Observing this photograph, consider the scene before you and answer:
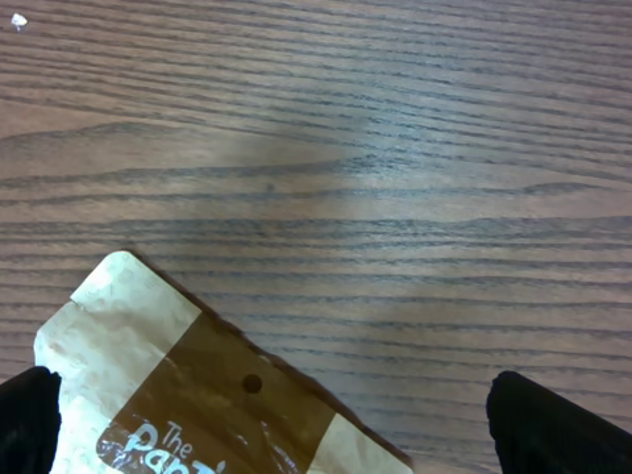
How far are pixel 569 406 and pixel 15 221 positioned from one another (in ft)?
0.66

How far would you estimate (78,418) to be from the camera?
0.491 ft

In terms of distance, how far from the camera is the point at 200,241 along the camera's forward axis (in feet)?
0.57

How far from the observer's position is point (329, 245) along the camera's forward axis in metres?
0.17

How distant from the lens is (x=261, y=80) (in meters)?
0.17

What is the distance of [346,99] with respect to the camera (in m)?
0.17

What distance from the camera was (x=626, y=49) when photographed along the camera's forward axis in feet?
0.55

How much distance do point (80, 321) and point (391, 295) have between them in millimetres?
123

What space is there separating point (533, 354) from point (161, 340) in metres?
0.15

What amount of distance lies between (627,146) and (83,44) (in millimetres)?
217

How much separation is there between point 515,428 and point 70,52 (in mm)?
196

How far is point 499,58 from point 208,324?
15.5 centimetres

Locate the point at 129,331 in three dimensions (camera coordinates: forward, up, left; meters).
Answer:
(0.162, -0.037, 0.073)

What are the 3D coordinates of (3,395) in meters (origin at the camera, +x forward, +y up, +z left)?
(0.073, -0.029, 0.057)

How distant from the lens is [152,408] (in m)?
0.15

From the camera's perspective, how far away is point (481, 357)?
0.18 metres

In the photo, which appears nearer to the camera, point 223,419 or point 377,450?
point 223,419

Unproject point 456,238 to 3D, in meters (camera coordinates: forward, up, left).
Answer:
(0.174, -0.001, -0.055)

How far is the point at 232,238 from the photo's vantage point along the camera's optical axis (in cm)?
17.3

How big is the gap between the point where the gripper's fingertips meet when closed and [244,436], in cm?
7.7

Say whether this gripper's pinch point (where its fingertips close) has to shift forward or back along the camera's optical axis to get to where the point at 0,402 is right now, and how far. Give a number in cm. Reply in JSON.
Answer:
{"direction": "back", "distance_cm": 2.3}

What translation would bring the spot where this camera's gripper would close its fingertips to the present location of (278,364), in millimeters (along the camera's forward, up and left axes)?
(83, -19, 9)

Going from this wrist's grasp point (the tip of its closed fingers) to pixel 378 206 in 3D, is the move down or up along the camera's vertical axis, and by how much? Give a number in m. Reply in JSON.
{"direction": "up", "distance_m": 0.047}
